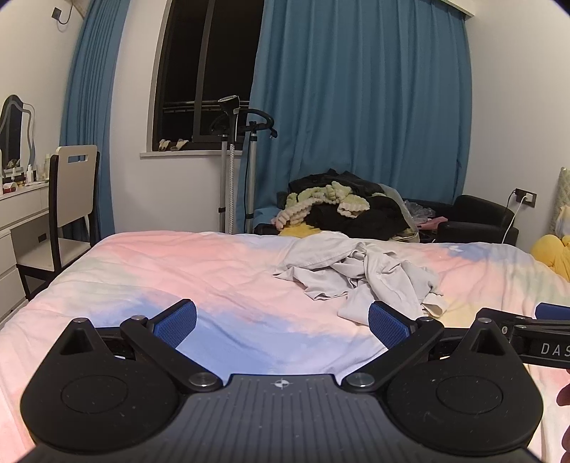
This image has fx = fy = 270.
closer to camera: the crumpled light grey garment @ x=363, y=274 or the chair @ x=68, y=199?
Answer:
crumpled light grey garment
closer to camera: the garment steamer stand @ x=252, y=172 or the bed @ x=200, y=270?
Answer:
bed
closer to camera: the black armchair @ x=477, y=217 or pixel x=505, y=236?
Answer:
pixel x=505, y=236
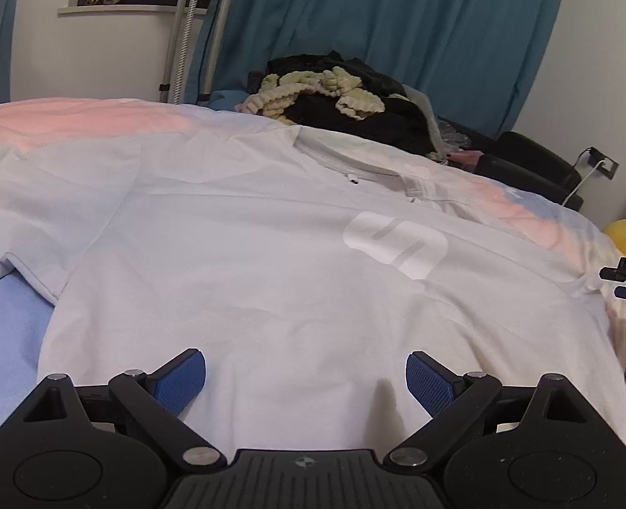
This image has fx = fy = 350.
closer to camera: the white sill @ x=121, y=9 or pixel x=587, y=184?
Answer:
white sill @ x=121, y=9
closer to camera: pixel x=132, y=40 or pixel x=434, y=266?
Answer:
pixel x=434, y=266
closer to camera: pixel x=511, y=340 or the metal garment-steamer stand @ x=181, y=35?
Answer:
pixel x=511, y=340
